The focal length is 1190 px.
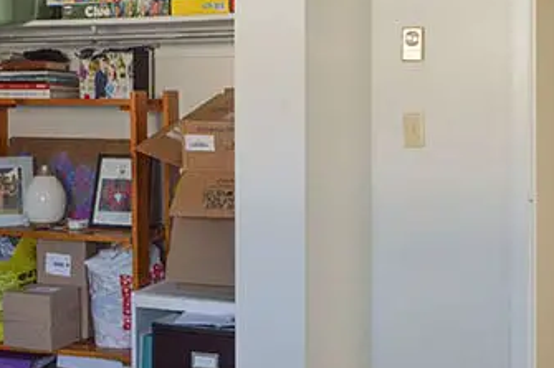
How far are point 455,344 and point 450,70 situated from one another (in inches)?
33.8

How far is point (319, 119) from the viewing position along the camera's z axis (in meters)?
3.24

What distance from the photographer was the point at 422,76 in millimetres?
3806

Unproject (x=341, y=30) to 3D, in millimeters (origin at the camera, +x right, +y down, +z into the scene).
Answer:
(182, -440, 3466)

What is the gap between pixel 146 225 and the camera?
3.81m

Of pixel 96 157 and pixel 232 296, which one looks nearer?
pixel 232 296

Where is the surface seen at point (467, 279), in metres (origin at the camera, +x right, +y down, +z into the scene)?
(0.59, 0.30, 3.79)

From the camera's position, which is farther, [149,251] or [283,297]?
[149,251]

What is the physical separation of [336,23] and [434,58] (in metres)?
0.50

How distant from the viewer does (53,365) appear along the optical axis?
157 inches

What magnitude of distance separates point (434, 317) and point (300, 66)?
3.68ft

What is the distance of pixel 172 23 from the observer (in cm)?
371

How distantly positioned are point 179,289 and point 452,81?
1064 millimetres

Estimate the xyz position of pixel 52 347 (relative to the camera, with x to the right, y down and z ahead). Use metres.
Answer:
(-0.73, 0.54, 3.85)

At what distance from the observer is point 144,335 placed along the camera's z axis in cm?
358

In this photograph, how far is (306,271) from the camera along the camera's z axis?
10.3 feet

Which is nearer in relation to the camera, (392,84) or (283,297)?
(283,297)

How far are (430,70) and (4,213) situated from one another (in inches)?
59.0

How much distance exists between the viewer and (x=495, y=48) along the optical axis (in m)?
3.73

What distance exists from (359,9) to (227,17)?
1.38 ft

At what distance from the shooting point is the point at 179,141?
142 inches
